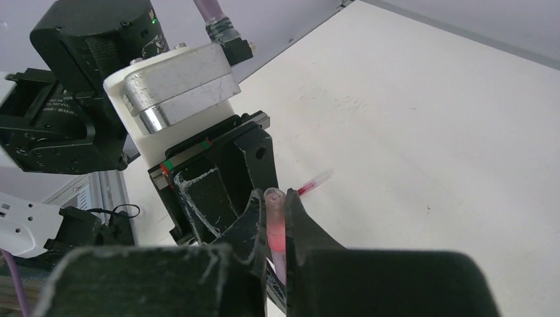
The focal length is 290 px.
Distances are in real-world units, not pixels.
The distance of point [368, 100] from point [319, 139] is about 4.6 in.
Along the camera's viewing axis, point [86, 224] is 17.0 in out.
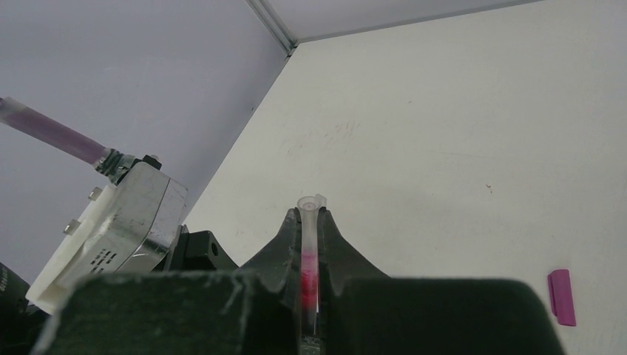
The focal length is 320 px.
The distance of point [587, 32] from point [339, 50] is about 15.3 in.
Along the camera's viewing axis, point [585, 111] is 12.6 in out.
